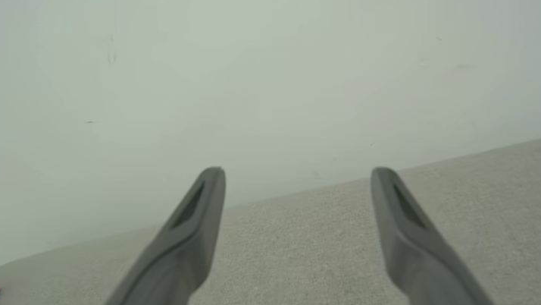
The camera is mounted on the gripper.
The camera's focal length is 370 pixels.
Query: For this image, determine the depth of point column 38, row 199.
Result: 82.3 cm.
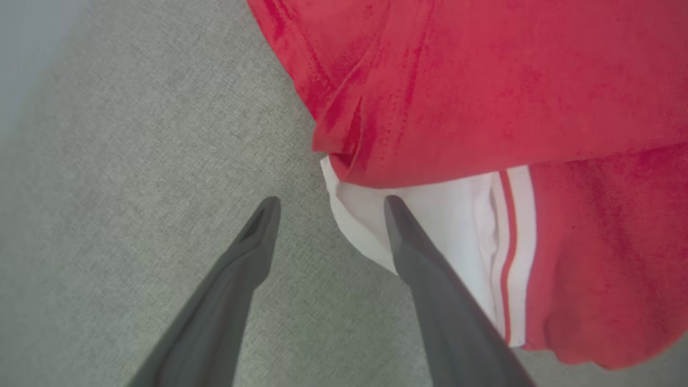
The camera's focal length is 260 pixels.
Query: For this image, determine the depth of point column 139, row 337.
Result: 14.7 cm.
